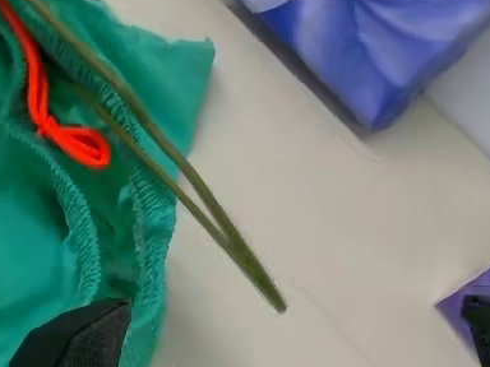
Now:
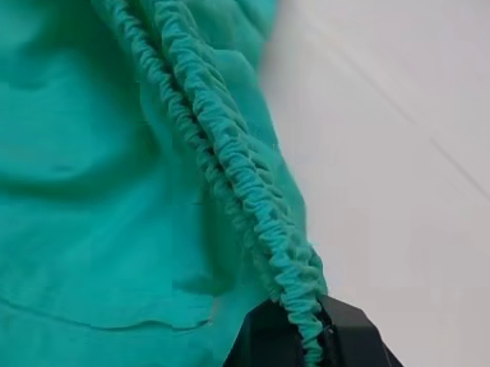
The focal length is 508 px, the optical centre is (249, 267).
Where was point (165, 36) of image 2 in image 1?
moved
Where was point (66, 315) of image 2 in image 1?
out of view
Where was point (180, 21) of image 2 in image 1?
moved
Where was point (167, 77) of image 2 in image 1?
on the gripper
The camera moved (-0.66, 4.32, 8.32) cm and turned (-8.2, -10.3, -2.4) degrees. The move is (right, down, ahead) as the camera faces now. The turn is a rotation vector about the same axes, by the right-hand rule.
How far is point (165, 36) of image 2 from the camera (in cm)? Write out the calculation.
In image 1: it moved, so can't triangulate
Depth ≈ 9.1 cm
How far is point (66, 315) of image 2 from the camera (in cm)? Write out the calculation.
In image 1: out of view, so can't triangulate
Depth ≈ 18.7 cm
